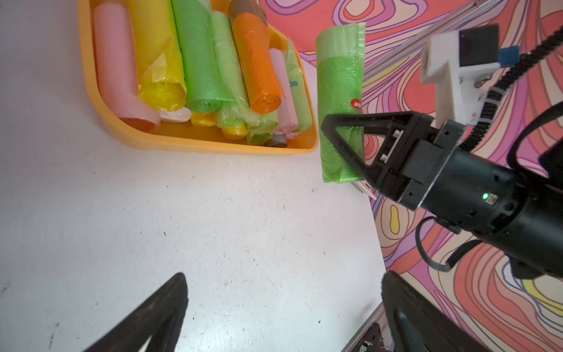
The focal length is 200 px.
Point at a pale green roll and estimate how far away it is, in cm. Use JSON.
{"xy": [290, 55], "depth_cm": 37.8}
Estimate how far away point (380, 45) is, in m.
0.65
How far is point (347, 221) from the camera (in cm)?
55.0
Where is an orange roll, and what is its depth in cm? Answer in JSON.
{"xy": [251, 32], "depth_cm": 26.1}
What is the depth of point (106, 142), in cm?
22.5
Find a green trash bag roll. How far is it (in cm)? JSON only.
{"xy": [341, 43], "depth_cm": 19.4}
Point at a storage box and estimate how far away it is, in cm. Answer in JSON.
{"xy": [196, 141], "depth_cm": 22.4}
